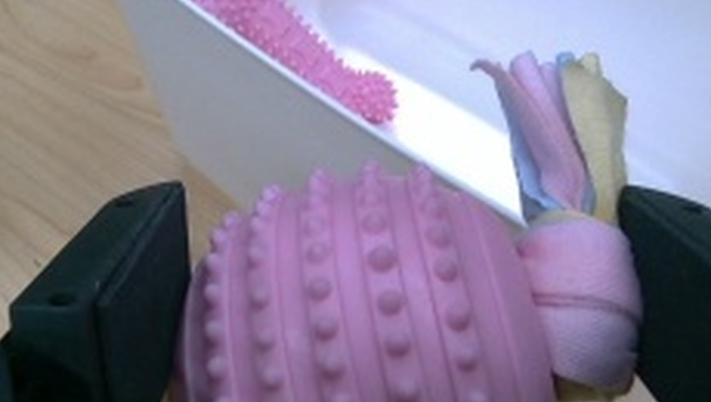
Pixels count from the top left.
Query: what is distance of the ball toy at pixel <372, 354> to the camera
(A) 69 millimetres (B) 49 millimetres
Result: A
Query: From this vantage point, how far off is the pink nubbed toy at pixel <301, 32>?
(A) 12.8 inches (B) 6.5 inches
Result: A
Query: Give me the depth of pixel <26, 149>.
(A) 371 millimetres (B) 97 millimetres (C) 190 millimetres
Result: A
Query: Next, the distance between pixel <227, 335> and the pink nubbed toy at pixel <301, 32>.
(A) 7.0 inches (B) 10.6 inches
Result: B
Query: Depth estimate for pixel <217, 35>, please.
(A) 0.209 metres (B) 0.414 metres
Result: A
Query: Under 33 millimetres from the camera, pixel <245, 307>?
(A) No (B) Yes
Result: A
